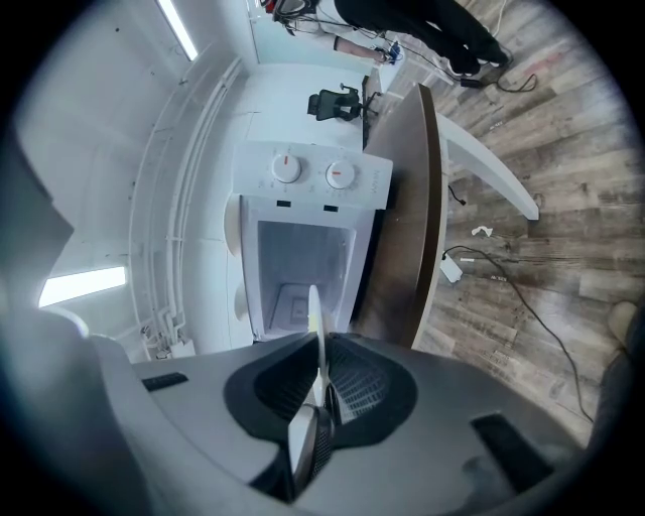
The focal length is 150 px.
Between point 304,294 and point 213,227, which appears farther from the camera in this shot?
point 213,227

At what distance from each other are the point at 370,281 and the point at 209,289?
2737 mm

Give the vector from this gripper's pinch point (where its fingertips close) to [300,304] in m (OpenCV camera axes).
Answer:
(-0.074, 0.118, 0.402)

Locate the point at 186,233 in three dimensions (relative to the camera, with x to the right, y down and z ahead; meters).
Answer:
(-2.267, -0.363, 2.000)

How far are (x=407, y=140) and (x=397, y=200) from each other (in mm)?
98

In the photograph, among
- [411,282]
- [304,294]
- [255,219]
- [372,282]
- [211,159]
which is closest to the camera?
[411,282]

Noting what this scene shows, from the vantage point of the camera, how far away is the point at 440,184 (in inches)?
6.07

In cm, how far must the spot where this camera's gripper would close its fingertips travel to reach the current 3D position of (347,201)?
18.0

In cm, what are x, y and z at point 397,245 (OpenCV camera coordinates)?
(11.2, -1.5, 21.9)

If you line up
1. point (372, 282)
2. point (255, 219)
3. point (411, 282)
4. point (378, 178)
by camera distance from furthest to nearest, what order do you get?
point (372, 282) > point (255, 219) > point (378, 178) > point (411, 282)

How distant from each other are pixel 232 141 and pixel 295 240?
275.7cm

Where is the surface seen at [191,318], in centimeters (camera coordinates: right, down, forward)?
(-236.5, 113.9, 209.7)

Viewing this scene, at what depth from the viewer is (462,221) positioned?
71.6cm

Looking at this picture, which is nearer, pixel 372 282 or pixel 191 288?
pixel 372 282

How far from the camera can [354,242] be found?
0.911ft

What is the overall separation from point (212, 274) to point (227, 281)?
289 millimetres

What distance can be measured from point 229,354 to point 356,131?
3.023 m

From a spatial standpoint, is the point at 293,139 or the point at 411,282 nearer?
the point at 411,282

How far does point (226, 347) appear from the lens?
220.7 cm

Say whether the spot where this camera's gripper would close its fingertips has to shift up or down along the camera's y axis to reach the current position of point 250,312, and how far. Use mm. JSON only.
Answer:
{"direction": "down", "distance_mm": 76}

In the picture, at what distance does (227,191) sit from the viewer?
2055mm

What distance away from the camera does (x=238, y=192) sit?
0.644ft

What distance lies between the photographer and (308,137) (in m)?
2.076

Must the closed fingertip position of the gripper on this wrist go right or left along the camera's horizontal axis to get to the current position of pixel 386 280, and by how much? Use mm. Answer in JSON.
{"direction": "right", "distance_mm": 111}

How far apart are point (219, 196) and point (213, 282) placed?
54.72 inches

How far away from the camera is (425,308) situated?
180mm

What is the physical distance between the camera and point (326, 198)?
21.5cm
